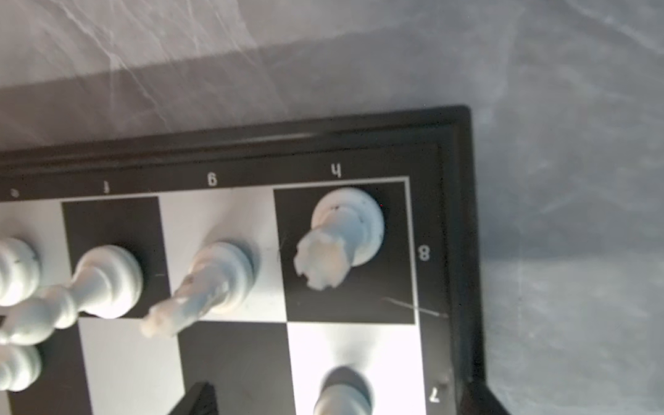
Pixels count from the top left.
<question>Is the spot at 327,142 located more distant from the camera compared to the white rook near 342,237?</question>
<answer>Yes</answer>
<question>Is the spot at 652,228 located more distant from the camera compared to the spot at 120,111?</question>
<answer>No</answer>
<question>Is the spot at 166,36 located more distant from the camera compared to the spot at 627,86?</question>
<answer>Yes</answer>
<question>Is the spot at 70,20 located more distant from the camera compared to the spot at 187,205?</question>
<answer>Yes</answer>
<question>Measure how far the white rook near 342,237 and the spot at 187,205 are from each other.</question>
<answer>About 5.6 cm</answer>
